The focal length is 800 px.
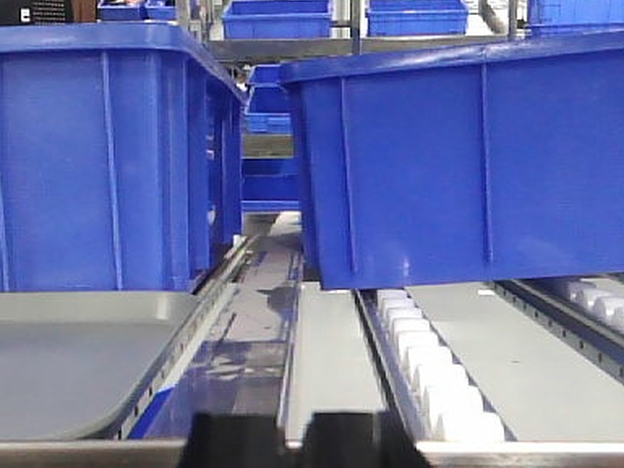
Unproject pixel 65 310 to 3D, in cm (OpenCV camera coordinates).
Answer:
(-13.7, 4.2, 44.2)

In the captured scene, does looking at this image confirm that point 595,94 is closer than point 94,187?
No

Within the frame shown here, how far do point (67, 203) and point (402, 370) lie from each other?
218 mm

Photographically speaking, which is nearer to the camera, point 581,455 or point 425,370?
point 581,455

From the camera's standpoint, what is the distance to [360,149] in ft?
1.922

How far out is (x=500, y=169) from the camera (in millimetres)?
582

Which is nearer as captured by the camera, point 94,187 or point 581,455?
point 581,455

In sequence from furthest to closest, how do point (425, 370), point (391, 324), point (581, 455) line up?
point (391, 324), point (425, 370), point (581, 455)

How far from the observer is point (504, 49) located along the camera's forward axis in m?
0.570

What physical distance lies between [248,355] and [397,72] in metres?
0.280

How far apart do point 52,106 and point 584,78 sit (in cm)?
35.7

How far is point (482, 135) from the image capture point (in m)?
0.578

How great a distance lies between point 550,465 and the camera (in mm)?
205

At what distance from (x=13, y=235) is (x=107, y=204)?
0.191ft

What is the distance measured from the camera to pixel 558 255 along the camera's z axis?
59.8 centimetres

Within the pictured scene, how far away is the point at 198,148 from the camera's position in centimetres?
64.7

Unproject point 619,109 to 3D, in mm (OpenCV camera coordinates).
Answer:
(214, -87, 571)

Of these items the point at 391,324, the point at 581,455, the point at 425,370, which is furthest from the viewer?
the point at 391,324

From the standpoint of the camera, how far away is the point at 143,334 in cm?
40.7

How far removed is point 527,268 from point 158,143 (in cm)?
29.3

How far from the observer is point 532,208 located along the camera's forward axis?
59.3 cm

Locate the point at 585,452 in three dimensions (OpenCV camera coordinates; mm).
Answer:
(68, 55, 203)

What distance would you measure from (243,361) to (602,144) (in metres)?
0.336
